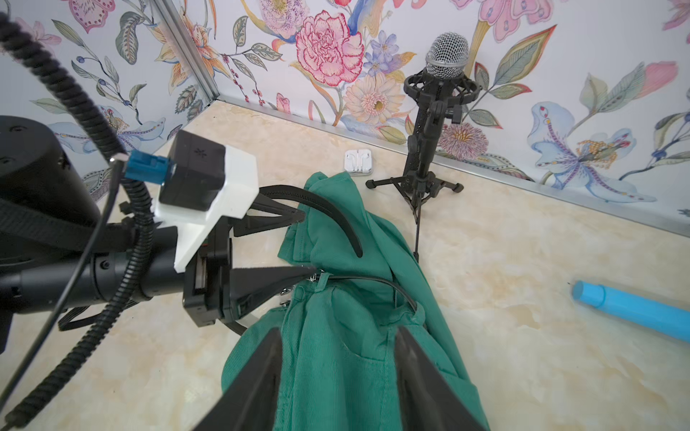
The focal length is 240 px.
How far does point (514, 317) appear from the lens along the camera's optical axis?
1.067ft

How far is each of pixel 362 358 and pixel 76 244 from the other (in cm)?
25.3

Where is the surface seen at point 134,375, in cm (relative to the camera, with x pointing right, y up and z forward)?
(-28.6, -22.4, 34.1)

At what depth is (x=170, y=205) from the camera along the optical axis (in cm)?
13.1

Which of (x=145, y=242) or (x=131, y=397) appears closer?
(x=145, y=242)

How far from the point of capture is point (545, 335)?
31.1 cm

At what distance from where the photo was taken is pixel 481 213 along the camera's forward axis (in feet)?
1.364

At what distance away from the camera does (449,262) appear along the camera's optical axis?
37.7 centimetres

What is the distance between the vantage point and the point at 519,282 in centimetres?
34.9

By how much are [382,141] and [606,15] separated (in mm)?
351

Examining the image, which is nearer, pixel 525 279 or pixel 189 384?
pixel 189 384

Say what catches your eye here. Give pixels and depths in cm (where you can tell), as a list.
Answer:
- white earbud case (358, 162): 49.3 cm
- black belt (324, 211)
- silver buckle (315, 277)
- trouser cloth (336, 354): 24.2 cm
- small tripod (430, 142): 29.9 cm

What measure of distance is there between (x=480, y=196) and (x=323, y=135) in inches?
13.80

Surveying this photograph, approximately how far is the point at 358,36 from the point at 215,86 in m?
0.527

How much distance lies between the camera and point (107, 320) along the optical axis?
0.150 meters

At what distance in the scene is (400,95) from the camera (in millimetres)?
461

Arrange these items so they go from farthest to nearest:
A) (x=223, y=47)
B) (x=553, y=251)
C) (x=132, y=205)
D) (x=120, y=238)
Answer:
(x=223, y=47)
(x=553, y=251)
(x=120, y=238)
(x=132, y=205)

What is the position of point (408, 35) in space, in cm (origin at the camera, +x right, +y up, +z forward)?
(11.4, 25.4, 38.3)
